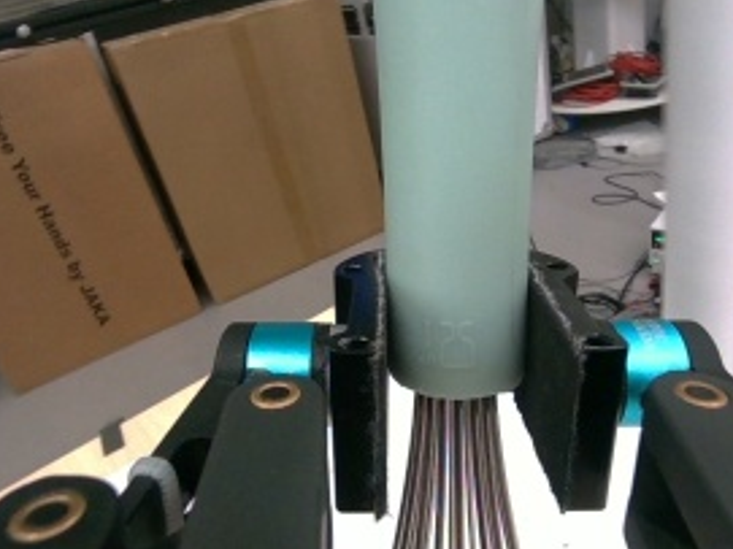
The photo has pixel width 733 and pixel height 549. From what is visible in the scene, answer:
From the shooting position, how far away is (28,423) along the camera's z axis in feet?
6.013

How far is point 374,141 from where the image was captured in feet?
7.533

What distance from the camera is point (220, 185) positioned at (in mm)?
2013

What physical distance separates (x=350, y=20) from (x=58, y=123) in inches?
42.42

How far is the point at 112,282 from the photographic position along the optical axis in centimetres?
198.1

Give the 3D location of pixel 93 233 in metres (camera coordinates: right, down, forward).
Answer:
(-0.863, -0.129, 1.892)

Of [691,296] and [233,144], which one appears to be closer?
[691,296]

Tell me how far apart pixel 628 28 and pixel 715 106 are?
3.088 m

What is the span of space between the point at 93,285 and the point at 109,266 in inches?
3.15

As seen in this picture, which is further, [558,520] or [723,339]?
[558,520]

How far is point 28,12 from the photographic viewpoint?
1080 mm

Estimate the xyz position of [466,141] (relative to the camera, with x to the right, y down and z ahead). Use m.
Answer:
(0.014, -0.019, 0.083)

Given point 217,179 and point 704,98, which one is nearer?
point 704,98

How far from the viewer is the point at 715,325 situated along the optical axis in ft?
0.479

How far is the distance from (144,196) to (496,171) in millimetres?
2007

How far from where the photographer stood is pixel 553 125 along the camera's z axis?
279.3 centimetres

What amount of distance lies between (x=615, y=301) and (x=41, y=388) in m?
1.850

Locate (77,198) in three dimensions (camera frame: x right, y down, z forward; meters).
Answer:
(-0.885, -0.233, 1.833)

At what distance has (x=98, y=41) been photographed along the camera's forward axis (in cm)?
183.5

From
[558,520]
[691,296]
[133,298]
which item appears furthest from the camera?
[133,298]

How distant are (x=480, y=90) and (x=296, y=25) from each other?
6.740ft

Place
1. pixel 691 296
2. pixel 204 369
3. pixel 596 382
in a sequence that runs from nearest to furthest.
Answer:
1. pixel 596 382
2. pixel 691 296
3. pixel 204 369

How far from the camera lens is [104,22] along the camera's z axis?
106.3 cm
